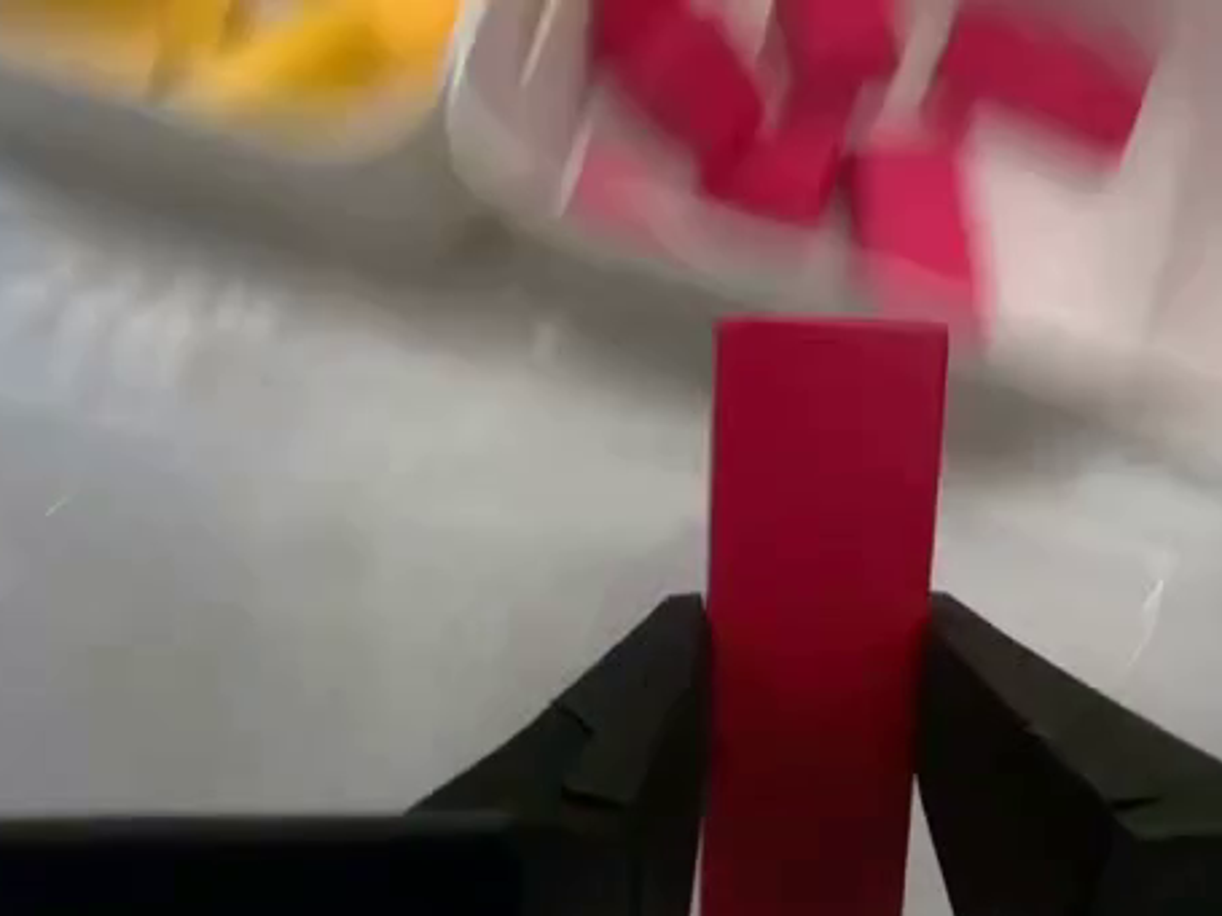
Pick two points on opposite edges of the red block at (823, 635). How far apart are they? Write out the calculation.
Actual size ≈ 2.3 cm
Edges: (709, 631), (921, 639)
Size in the image = sqrt((921 - 709)^2 + (639 - 631)^2) = 212 px
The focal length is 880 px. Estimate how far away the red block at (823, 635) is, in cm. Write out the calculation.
Distance = focal length * actual size / size in the image = 880 * 2.3 / 212 = 9.5 cm
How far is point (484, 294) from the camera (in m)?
0.252
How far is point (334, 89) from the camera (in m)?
0.240
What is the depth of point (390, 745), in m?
0.235
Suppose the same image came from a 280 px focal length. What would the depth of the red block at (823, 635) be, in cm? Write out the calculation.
Distance = focal length * actual size / size in the image = 280 * 2.3 / 212 = 3.0 cm
